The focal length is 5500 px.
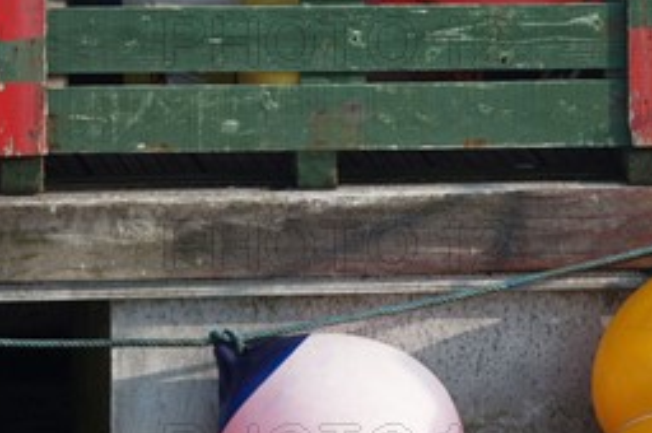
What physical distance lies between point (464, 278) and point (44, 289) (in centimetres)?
119

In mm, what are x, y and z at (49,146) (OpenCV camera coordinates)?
(-772, -196, 15388)

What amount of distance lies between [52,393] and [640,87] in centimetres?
577

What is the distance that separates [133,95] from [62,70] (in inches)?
8.4

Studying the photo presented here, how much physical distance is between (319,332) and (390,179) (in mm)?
946

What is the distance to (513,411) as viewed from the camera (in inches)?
613

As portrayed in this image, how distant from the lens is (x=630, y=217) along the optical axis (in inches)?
612

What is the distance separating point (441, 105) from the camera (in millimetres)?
15540

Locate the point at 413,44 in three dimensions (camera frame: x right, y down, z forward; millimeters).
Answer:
(248, -485, 15507)

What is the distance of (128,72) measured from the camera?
50.4 feet

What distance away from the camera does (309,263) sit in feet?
50.3

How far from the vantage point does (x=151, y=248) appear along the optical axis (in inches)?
599

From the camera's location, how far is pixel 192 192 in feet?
51.1

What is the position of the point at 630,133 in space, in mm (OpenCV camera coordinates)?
(866, -235, 15643)

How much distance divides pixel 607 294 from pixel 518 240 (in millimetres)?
346

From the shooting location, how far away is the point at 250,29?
15.4 m

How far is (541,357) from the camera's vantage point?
15.6 m

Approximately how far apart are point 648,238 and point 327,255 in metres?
0.93
